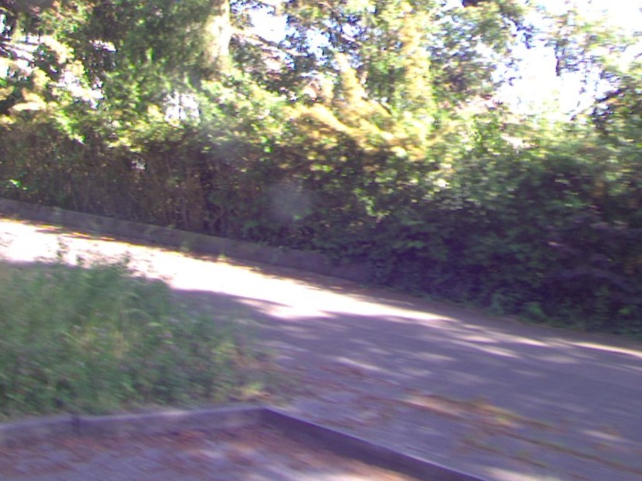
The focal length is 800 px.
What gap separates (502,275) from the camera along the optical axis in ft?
29.7

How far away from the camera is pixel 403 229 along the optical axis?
974cm

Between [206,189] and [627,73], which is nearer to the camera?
[627,73]

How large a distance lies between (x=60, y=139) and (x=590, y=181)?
9343 millimetres

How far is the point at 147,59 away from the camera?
13.3 meters

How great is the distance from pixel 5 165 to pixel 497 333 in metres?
11.9

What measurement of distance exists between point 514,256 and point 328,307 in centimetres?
231

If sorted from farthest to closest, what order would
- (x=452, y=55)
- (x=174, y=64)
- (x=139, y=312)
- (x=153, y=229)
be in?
(x=452, y=55) > (x=174, y=64) > (x=153, y=229) > (x=139, y=312)

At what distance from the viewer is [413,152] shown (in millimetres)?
9520

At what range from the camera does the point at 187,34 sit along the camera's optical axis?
526 inches

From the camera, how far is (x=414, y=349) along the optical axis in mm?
6582

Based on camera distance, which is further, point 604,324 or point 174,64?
point 174,64

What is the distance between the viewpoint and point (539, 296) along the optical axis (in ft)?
28.9

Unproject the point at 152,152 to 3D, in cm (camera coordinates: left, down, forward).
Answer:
(258, -130, 1247)

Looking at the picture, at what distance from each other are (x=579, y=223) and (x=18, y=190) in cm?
999

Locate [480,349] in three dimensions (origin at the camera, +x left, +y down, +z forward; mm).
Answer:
(-1392, 916, 6909)

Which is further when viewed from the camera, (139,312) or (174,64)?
(174,64)

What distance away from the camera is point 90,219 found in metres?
13.2

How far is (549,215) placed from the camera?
8700 mm

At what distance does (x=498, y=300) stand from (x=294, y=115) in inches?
126

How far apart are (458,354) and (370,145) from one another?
4.13m

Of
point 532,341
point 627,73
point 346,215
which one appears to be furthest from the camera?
point 346,215

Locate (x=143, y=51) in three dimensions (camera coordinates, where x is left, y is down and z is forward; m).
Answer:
(2.98, -3.09, 13.67)
